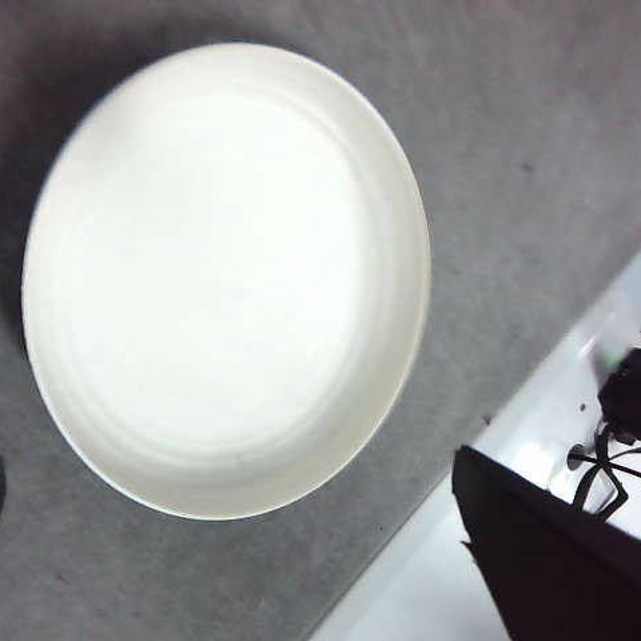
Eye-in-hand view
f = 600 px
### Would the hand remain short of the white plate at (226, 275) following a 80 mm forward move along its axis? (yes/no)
yes

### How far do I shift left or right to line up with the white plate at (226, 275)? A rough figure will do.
4 mm to the left

